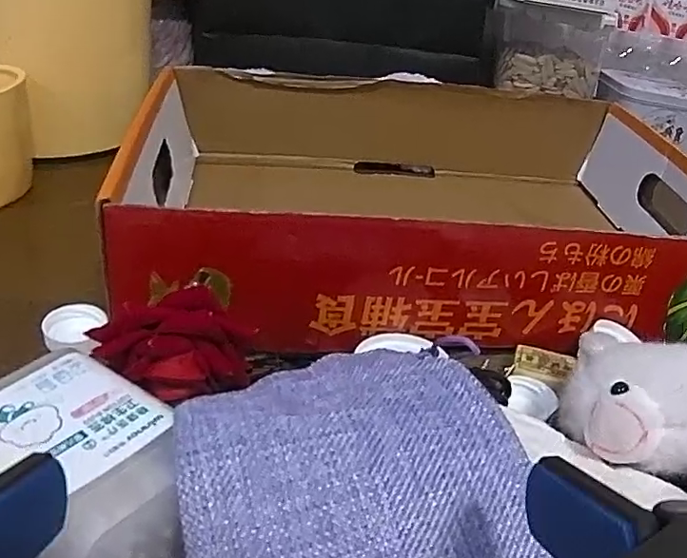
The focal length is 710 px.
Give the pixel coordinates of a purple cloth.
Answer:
(355, 484)

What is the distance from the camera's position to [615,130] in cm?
48.7

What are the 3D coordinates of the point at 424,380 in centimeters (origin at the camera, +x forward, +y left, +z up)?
(22.4, -2.6, -3.2)

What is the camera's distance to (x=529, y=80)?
0.626m

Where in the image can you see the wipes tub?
(69, 465)

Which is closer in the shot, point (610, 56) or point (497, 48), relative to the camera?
point (497, 48)

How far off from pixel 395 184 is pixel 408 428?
310 millimetres

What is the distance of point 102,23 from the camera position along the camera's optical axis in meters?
0.454

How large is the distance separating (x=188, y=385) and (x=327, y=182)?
0.847 ft

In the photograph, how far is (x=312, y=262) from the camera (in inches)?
11.18

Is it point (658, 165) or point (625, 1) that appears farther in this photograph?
point (625, 1)

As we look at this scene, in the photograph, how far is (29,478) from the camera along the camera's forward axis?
0.384 ft

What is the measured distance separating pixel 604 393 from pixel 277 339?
0.453 ft

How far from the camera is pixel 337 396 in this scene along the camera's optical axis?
21.6 centimetres

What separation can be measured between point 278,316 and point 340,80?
0.236m

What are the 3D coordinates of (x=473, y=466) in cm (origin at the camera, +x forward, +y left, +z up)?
(19.2, -3.7, -5.2)

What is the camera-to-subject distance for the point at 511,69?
2.041ft

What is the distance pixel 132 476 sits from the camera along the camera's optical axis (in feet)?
0.603
